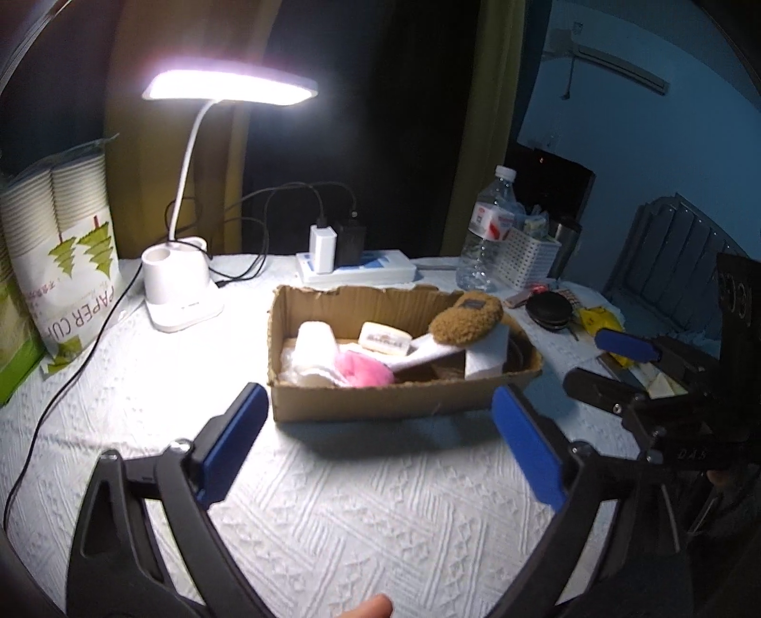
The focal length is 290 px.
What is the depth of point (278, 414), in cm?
21.9
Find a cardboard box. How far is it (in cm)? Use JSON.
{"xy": [424, 391], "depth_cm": 22.2}
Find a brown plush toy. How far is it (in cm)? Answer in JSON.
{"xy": [471, 318], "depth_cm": 24.7}
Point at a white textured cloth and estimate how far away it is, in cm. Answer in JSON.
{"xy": [421, 511], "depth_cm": 18.7}
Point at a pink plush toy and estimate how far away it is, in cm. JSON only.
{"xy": [360, 370], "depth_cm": 23.1}
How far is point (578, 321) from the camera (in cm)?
47.0
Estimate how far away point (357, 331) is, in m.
0.335
